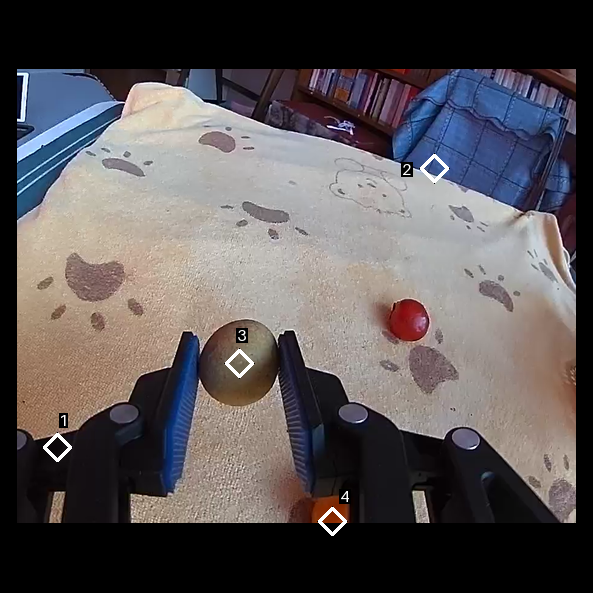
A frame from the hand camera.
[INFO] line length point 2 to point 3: 131.6 cm
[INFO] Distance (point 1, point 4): 11.6 cm
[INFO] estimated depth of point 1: 6.5 cm
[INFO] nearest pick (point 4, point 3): point 3
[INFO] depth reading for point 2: 122.9 cm
